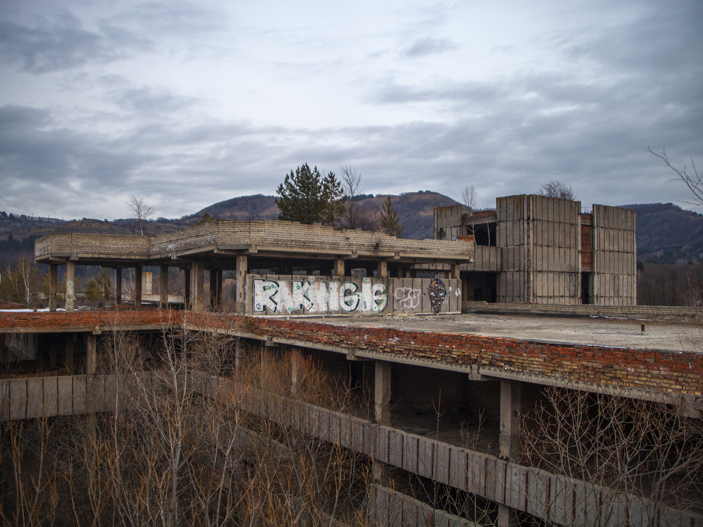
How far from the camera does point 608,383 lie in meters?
11.1

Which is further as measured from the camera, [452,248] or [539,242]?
[539,242]

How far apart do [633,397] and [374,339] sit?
8.06 m

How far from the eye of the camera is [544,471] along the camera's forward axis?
12722mm

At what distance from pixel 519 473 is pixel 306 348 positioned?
39.9 feet

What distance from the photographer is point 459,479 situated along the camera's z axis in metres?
14.7

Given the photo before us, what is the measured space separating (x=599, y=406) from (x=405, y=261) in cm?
2467

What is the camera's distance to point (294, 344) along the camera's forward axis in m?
20.5

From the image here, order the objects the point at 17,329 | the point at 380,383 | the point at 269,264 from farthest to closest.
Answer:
the point at 269,264 > the point at 17,329 > the point at 380,383

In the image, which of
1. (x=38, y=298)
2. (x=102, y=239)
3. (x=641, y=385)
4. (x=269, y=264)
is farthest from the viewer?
(x=38, y=298)

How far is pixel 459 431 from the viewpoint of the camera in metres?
17.9

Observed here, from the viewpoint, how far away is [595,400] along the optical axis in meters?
16.2

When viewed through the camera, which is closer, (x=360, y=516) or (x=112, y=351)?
(x=360, y=516)

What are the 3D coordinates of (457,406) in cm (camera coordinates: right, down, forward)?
(413, 560, 2022)

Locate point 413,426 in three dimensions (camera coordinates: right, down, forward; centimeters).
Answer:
(228, 592, 1886)

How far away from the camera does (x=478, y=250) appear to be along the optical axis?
44.8 meters

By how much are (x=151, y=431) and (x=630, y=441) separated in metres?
14.7

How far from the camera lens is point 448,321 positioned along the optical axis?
2836 centimetres

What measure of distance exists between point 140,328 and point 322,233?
1056 centimetres

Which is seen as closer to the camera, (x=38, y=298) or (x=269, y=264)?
(x=269, y=264)

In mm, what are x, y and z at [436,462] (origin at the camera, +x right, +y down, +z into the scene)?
(2517, 5897, 15348)

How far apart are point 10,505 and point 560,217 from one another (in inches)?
1689

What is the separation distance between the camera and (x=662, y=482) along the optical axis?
1179cm
